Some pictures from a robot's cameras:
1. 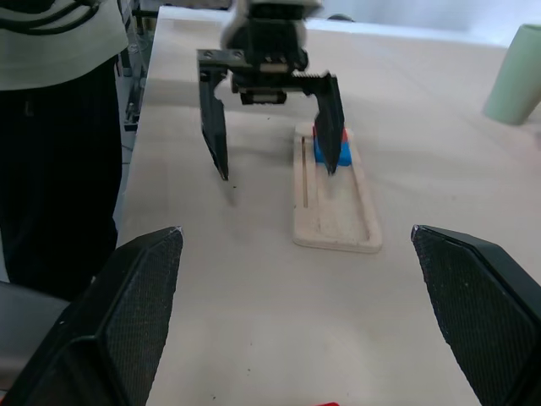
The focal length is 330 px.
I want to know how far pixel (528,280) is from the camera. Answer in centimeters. 6.6 centimetres
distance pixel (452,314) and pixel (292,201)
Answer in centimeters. 16.3 centimetres
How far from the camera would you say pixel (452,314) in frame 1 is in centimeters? 8.2 centimetres
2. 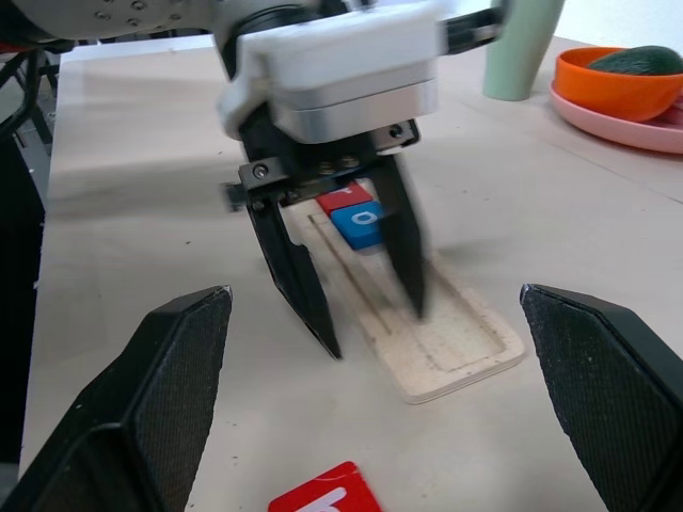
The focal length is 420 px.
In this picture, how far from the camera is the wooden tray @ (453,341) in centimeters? 17.6 centimetres
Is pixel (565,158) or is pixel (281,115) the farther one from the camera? pixel (565,158)
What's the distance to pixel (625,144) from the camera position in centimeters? 32.8 centimetres
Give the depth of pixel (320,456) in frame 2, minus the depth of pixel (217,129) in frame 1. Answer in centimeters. -8.4 centimetres
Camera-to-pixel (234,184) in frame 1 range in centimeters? 25.1 centimetres
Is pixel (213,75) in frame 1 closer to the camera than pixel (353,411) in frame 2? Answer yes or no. no
